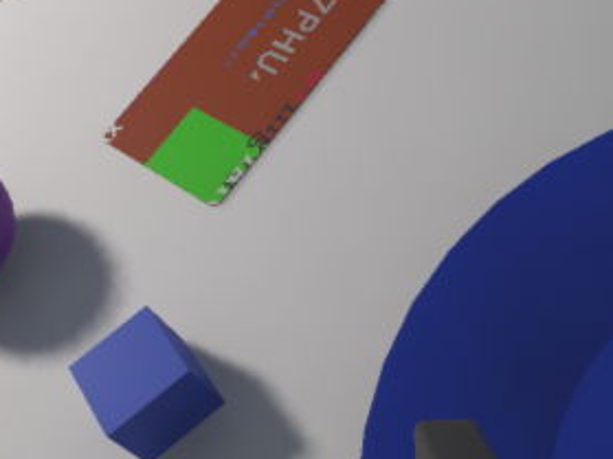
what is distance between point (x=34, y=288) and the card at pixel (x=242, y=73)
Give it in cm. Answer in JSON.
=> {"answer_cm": 9.0}
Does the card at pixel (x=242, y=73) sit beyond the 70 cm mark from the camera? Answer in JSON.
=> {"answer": false}
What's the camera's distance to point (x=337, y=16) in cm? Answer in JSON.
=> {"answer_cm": 31.8}
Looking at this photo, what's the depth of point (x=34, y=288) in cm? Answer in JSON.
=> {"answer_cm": 30.8}
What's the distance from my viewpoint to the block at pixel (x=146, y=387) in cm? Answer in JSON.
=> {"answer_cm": 25.1}
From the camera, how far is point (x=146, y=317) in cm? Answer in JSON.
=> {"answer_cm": 26.1}
